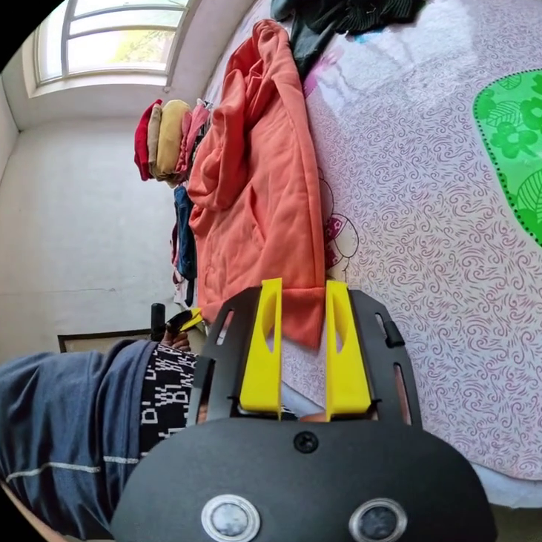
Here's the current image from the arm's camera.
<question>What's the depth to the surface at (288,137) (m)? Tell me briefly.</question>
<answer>It's roughly 0.263m from the lens.</answer>
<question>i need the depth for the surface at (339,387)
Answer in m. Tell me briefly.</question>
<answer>Approximately 0.060m.</answer>
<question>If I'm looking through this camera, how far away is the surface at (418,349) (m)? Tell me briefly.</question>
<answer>Roughly 0.121m.</answer>
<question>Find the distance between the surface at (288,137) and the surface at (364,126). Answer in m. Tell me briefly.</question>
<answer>The distance is about 0.124m.</answer>
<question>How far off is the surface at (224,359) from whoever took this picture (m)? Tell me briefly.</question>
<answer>Around 0.074m.</answer>
